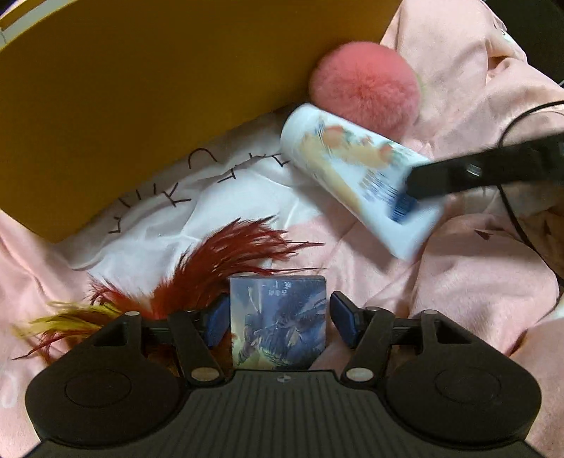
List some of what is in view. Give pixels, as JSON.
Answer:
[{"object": "rumpled pink quilt", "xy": [476, 275]}]

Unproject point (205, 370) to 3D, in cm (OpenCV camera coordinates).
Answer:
(-2.1, 3.7, 6.3)

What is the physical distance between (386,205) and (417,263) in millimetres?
57

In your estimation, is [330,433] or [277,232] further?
[277,232]

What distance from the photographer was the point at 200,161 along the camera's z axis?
17.3 cm

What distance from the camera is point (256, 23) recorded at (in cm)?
9.6

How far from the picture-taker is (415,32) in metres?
0.169

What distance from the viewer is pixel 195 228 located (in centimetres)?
16.7

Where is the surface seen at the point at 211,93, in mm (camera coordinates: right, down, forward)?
(-38, -75, 121)

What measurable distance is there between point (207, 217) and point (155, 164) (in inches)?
1.99

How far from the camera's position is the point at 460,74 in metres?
0.167

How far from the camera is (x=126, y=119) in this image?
0.096 m

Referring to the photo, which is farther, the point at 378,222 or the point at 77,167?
the point at 378,222

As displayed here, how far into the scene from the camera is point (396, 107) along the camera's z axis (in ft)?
0.477

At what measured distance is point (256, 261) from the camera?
158mm

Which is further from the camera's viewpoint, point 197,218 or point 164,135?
point 197,218

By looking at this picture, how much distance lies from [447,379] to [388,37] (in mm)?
273

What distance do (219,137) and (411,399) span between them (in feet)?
0.624
